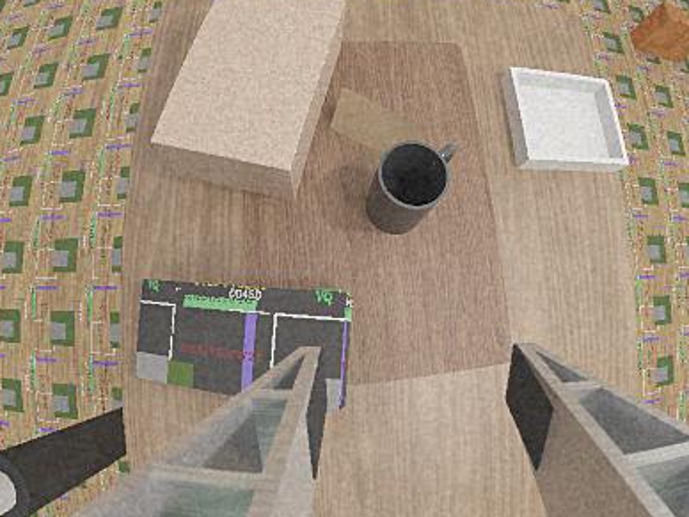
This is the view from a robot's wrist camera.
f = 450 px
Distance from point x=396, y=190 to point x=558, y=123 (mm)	245
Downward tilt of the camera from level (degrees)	80
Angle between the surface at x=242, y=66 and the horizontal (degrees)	0
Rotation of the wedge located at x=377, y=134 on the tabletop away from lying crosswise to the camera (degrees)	27
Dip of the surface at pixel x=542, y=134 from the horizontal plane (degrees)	0
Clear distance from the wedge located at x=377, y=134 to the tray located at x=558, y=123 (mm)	126
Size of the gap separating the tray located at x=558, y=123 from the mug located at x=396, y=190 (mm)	103
